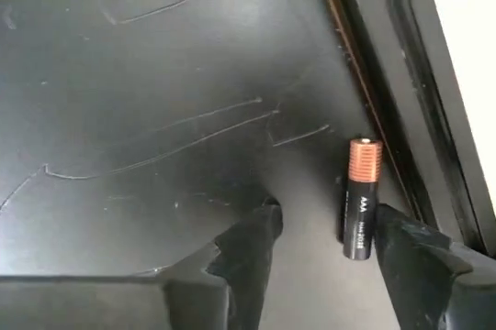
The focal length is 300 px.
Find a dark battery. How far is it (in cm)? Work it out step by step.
Location: (358, 198)
Opposite edges: (354, 259), (367, 138)
Size in pixels = √((367 - 354)² + (259 - 138)²) = 122 px
Real size ≈ 4.2 cm
Depth = focal length · real size / size in pixels = 300 · 4.2 / 122 = 10.3 cm
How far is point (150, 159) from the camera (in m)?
0.092
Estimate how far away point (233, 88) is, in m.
0.087
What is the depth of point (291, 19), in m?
0.082
